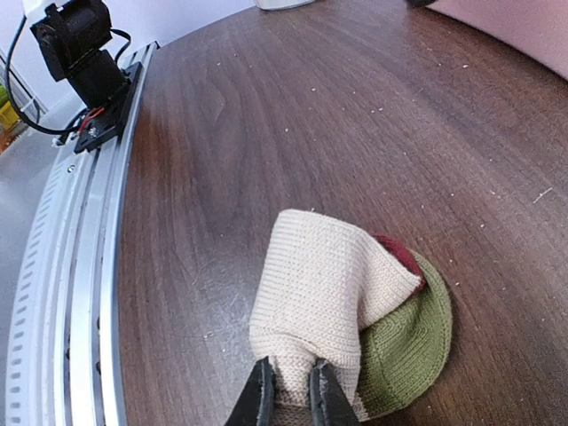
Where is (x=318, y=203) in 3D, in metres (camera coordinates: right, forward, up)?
(0.015, 0.154, 0.004)

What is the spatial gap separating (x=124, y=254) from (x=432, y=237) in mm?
178

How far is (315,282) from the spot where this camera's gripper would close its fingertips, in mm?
33

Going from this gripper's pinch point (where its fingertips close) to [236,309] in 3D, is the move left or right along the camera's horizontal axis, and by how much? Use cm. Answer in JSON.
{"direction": "left", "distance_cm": 2.6}

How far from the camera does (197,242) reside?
16.2cm

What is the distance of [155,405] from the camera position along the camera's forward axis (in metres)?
0.114

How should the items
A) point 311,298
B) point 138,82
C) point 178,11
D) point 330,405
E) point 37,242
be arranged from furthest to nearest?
point 178,11, point 138,82, point 37,242, point 311,298, point 330,405

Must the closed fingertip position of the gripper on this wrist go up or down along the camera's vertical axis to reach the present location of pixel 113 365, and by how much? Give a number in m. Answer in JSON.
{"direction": "down", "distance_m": 0.029}

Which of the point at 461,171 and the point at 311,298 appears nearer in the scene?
the point at 311,298

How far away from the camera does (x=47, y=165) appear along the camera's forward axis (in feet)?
0.978

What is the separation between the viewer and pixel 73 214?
214 millimetres

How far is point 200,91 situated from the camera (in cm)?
26.5

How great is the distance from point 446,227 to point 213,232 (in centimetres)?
12.0

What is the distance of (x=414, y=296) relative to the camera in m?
0.106

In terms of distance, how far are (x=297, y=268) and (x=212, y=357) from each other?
0.067 m

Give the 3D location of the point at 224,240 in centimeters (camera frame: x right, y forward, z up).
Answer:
(-3.4, 15.8, -1.6)

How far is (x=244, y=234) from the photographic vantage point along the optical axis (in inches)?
6.15

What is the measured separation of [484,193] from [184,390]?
17.3cm

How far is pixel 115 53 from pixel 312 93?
0.484 meters

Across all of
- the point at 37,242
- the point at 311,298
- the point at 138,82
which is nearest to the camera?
the point at 311,298

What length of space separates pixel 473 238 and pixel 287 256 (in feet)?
0.289

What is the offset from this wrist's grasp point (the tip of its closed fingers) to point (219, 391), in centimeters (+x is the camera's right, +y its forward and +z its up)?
(-3.1, 2.0, -2.4)

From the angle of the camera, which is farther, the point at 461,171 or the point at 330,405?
the point at 461,171

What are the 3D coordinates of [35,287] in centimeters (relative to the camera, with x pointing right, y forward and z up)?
(-20.4, 17.7, -6.2)

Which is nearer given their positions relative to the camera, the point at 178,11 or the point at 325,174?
the point at 325,174

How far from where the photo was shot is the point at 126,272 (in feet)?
0.537

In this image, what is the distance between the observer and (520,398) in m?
0.076
